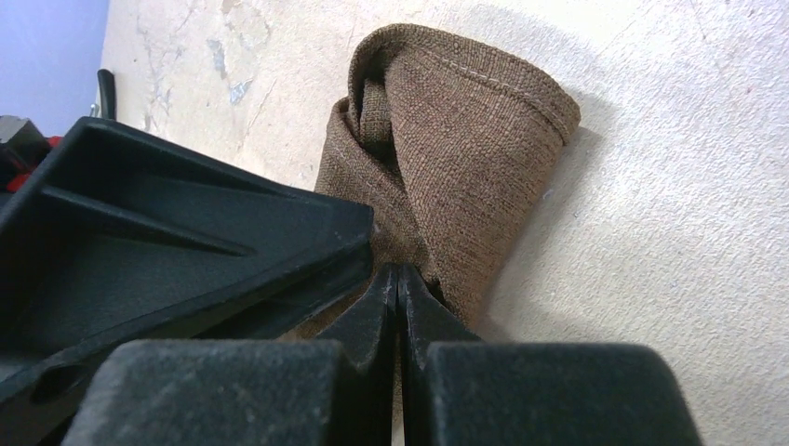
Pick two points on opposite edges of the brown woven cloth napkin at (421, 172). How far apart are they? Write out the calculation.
Actual size ≈ 7.8 cm
Opposite edges: (375, 261), (488, 46)
Size in the image = sqrt((488 - 375)^2 + (261 - 46)^2) = 243 px
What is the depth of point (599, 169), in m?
0.12
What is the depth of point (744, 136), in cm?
9.5
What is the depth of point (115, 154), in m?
0.11
